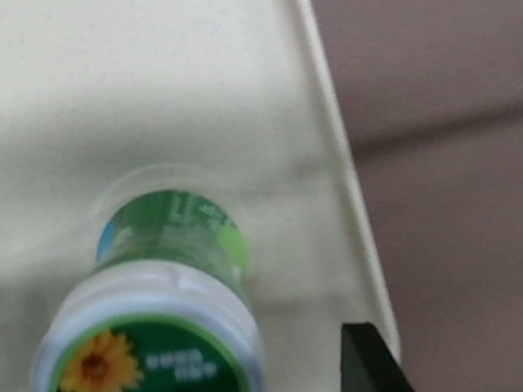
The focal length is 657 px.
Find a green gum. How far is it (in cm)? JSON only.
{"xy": [150, 375], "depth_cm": 14.5}
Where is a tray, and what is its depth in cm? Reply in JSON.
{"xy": [122, 23], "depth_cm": 21.5}
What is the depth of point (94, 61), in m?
0.218
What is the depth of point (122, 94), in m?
0.219
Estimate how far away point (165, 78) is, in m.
0.218
